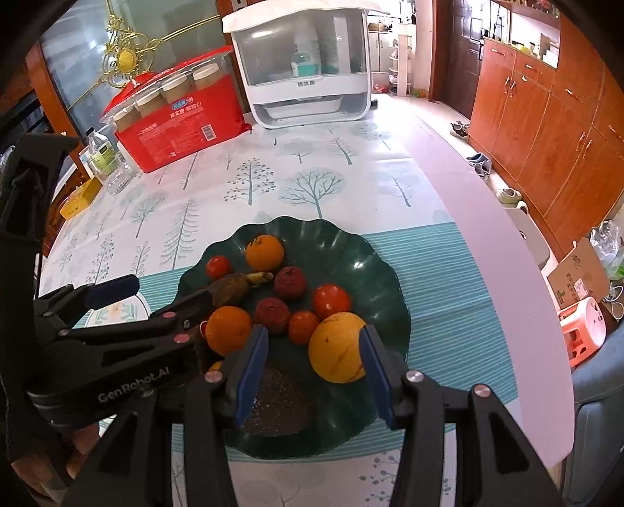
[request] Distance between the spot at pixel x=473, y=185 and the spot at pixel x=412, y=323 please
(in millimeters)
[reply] 263 millimeters
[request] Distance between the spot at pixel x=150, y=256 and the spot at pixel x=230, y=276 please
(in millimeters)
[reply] 184 millimeters
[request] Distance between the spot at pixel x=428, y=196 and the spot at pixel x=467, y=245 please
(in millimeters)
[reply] 91 millimeters
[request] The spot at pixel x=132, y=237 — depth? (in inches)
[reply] 13.3 inches
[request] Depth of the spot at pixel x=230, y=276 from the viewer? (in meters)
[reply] 0.230 meters
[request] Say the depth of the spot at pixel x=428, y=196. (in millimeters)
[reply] 296 millimeters
